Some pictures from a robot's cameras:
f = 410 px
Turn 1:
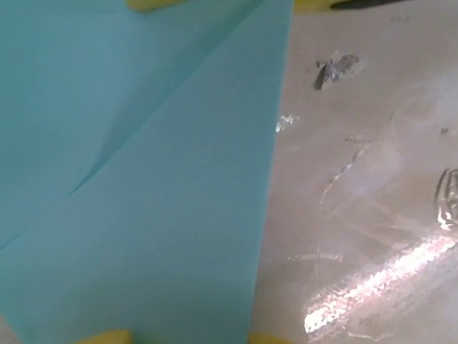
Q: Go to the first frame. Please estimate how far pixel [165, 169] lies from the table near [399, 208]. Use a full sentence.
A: The segment joining pixel [165, 169] and the table near [399, 208] has a length of 5.6 cm.
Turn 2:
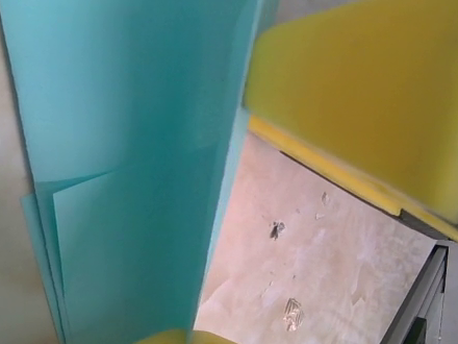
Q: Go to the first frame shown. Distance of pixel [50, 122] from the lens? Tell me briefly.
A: Pixel [50, 122] lies at roughly 9.1 cm from the camera.
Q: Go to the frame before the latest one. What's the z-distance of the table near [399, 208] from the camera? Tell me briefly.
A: The depth of the table near [399, 208] is 10.2 cm.
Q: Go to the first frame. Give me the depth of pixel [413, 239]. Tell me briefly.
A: The depth at pixel [413, 239] is 10.3 cm.
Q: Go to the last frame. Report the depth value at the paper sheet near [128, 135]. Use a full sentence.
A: By my estimate, the paper sheet near [128, 135] is 8.9 cm from the camera.
